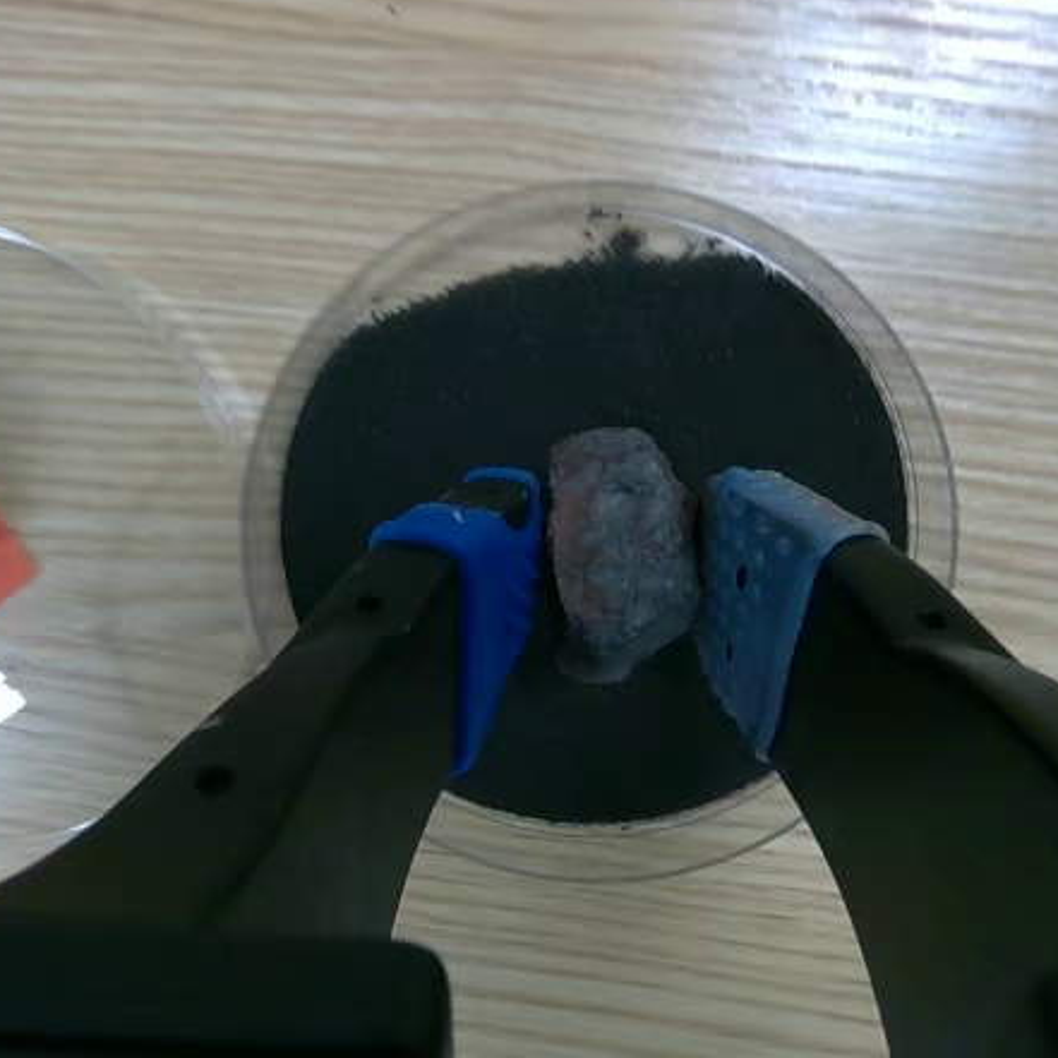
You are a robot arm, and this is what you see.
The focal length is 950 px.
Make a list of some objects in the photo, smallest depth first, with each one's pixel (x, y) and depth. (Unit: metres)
1. black powder: [720, 358], 0.134 m
2. clear petri dish: [543, 224], 0.134 m
3. dark gray rock: [620, 521], 0.136 m

